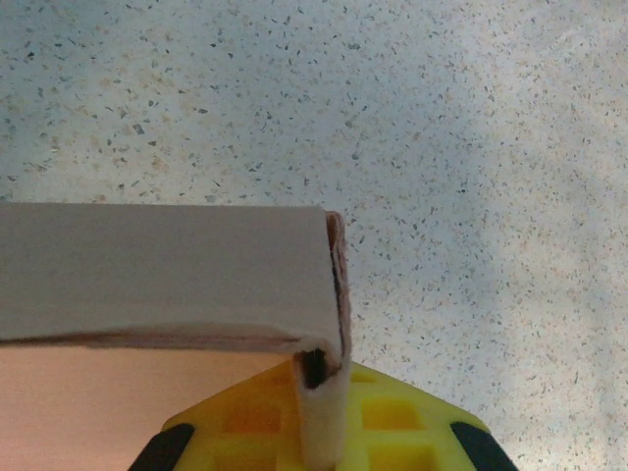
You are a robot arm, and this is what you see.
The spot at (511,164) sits 10 inches from the camera.
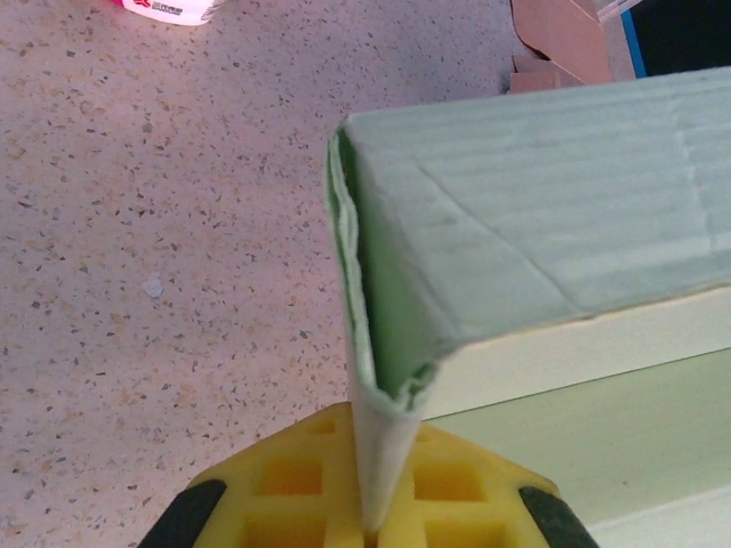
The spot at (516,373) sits 5 inches from the camera.
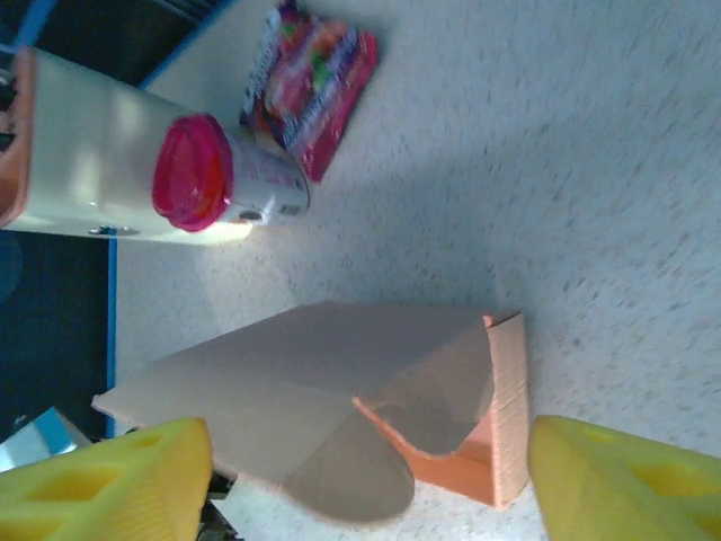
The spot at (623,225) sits 9 inches from the camera.
